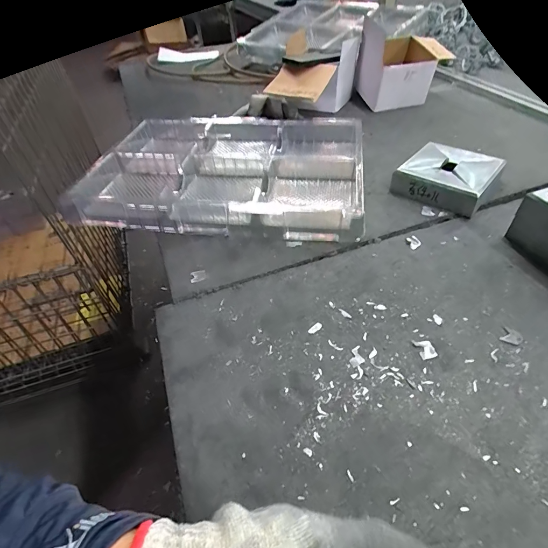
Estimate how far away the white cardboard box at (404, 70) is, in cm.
80.9
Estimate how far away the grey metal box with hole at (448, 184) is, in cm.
56.7
